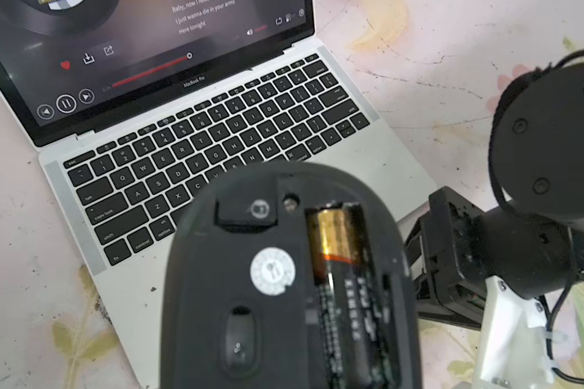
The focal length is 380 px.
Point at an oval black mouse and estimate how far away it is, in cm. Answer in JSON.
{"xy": [283, 312], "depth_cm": 8.2}
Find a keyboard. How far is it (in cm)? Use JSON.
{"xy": [224, 138], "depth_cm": 36.1}
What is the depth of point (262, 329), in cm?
8.1
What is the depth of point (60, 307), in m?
0.289
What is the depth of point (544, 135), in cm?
15.4
